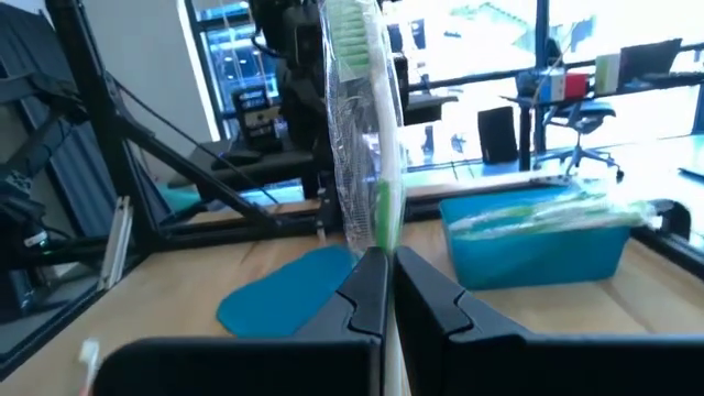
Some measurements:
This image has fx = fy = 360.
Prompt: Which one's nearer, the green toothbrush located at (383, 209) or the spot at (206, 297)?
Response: The green toothbrush located at (383, 209).

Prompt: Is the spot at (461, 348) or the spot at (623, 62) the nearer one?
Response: The spot at (461, 348).

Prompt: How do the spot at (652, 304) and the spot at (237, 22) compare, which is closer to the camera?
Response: The spot at (652, 304).

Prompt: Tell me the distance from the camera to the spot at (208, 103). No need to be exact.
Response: Roughly 333 cm.

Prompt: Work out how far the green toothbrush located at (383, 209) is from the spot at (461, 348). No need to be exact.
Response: Roughly 5 cm.

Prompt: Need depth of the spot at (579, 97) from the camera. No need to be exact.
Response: Roughly 197 cm.

